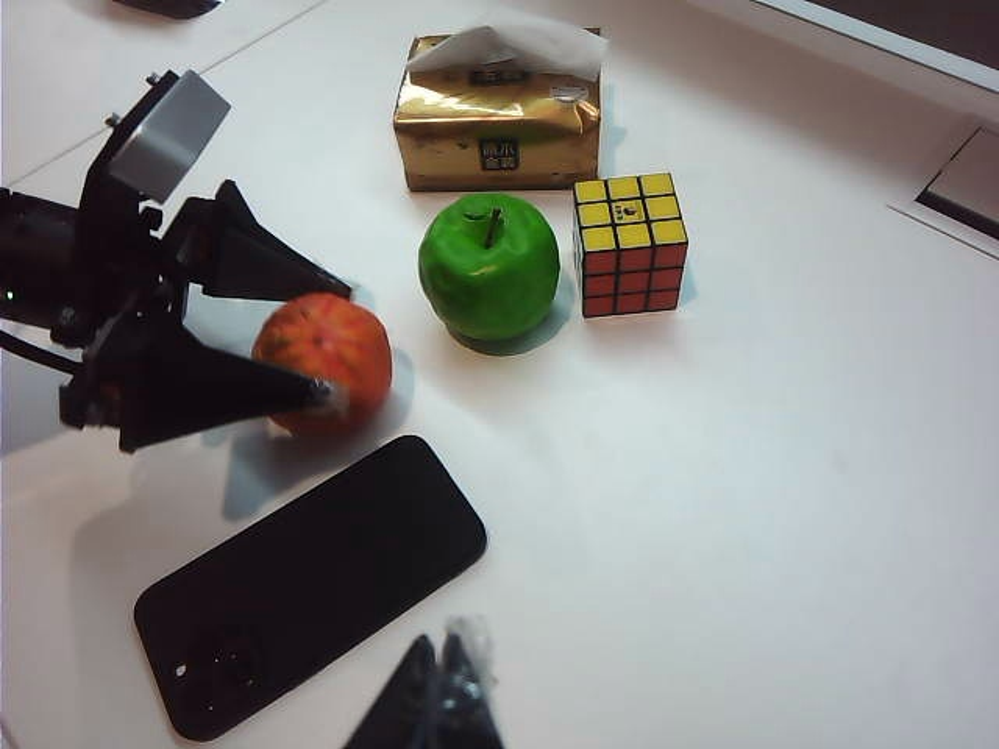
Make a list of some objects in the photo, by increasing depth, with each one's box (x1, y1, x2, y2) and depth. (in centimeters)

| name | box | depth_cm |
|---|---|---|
| black smartphone | [134, 435, 485, 741] | 33.6 |
| green apple | [418, 193, 559, 340] | 37.2 |
| rubik's cube | [574, 173, 688, 317] | 38.6 |
| gold tissue pack | [393, 62, 601, 190] | 45.4 |

